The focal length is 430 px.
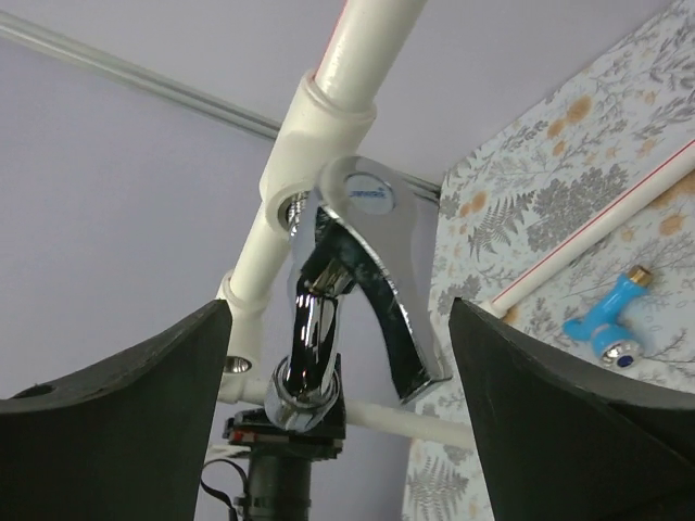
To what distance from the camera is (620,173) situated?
0.491 metres

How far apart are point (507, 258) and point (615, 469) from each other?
0.606m

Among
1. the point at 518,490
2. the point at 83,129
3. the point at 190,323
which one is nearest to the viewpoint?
the point at 518,490

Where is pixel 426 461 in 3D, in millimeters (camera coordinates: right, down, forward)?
(128, 318, 672)

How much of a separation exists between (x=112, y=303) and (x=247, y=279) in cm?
51.9

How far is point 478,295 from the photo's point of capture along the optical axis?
2.214 feet

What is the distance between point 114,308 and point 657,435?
736mm

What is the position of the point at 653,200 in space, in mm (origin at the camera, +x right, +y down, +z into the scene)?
(324, -65, 444)

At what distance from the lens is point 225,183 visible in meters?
0.790

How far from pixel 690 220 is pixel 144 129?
31.52 inches

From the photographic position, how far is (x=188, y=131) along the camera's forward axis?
2.585ft

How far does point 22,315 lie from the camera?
619 millimetres

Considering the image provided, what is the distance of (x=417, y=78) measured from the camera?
0.678 metres

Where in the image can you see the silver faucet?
(348, 271)

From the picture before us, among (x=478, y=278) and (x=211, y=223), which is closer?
(x=478, y=278)

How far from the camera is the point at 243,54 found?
692mm

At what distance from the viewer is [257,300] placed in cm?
26.9
